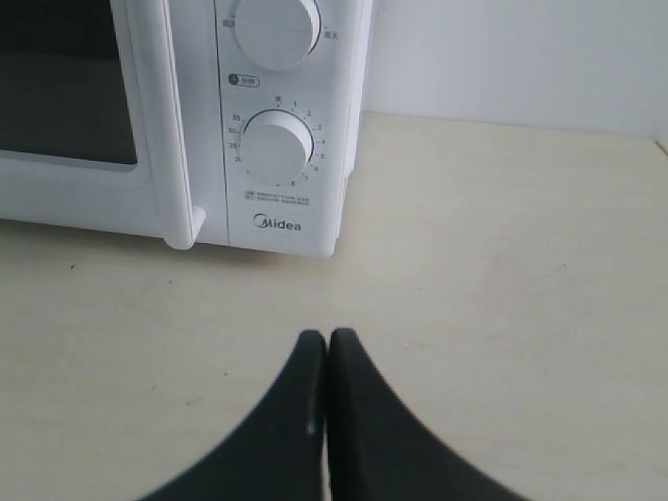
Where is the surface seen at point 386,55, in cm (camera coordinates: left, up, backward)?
(-6.5, 20.7, -61.7)

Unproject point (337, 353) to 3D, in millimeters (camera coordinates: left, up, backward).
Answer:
(-1, -25, -102)

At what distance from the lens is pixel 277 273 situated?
39.7 centimetres

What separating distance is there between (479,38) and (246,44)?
1.272 ft

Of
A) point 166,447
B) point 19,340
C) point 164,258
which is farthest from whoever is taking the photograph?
point 164,258

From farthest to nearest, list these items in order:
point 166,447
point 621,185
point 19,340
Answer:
point 621,185, point 19,340, point 166,447

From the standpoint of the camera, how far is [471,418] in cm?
30.5

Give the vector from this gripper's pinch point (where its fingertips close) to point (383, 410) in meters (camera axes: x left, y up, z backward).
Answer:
(-0.009, 0.003, 0.038)

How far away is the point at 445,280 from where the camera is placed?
0.404 metres

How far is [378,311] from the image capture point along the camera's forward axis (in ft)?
1.220

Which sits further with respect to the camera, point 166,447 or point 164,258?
point 164,258

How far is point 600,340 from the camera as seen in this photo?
14.26 inches

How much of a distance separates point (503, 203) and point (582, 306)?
0.464 ft

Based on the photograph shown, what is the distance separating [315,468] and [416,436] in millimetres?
16

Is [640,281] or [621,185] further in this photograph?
[621,185]

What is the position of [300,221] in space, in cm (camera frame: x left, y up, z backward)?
(2.3, 0.5, -36.8)

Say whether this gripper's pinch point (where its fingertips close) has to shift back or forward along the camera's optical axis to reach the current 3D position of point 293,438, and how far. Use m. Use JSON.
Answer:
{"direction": "back", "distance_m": 0.047}

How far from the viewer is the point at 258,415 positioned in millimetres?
79

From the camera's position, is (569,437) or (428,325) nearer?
(569,437)

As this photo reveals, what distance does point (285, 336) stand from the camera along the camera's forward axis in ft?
1.139

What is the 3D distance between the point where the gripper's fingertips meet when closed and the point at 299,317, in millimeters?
244

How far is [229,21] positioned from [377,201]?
0.788 ft

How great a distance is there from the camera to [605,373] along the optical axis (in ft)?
1.112

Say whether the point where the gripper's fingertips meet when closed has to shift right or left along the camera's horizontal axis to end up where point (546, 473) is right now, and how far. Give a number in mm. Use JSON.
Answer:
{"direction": "right", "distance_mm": 116}

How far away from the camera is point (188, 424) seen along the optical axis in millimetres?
290

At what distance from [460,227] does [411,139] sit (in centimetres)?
17.7

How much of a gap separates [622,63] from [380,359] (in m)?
0.476
